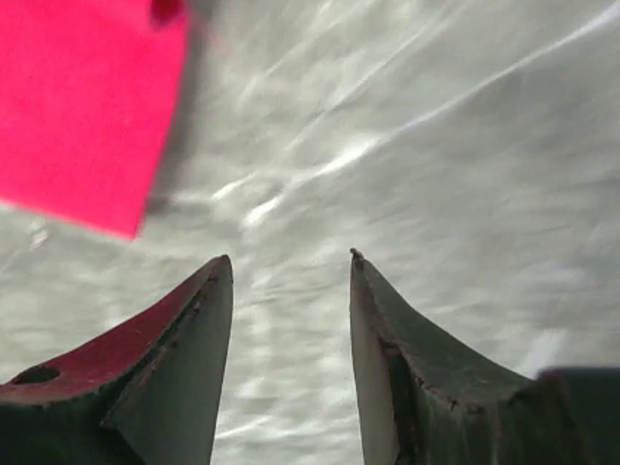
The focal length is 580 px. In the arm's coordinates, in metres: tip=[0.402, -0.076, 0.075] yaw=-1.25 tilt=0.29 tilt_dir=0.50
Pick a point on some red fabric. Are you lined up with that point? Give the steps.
Red fabric: pixel (10, 21)
Going straight down, the gripper lands at: (305, 149)
Gap right in the picture ≈ -0.091 m
Gap up in the picture ≈ 0.047 m
Picture right, in the arm's axes = (cos(yaw), sin(yaw)) = (cos(-1.25), sin(-1.25)) = (0.315, -0.949)
Picture up, in the arm's axes = (-sin(yaw), cos(yaw)) = (0.949, 0.315)
Move = gap right × picture right + gap up × picture up = -0.091 × (0.315, -0.949) + 0.047 × (0.949, 0.315) = (0.016, 0.101) m
Goal = tip + move = (0.402, -0.076) + (0.016, 0.101) = (0.418, 0.025) m
Length of the move = √(0.016² + 0.101²) = 0.102 m
Lined up (within 0.02 m)? 0.102 ≥ 0.02, so no
